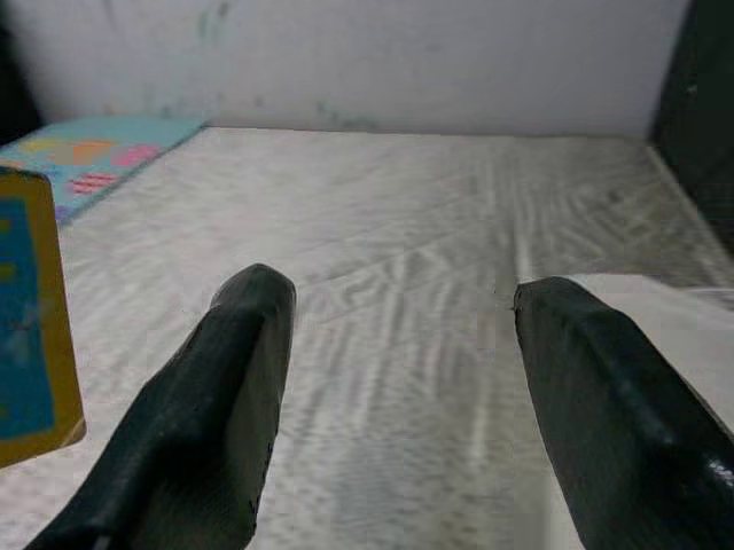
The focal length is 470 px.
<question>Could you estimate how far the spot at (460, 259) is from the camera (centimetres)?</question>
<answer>76.1 cm</answer>
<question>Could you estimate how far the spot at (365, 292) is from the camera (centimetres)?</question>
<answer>70.8 cm</answer>
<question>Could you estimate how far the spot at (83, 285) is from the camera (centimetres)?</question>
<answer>77.1 cm</answer>
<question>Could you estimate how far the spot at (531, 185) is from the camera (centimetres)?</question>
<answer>93.5 cm</answer>
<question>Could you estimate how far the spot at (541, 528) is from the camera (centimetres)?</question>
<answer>43.1 cm</answer>
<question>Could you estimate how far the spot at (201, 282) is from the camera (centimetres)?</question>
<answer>75.2 cm</answer>
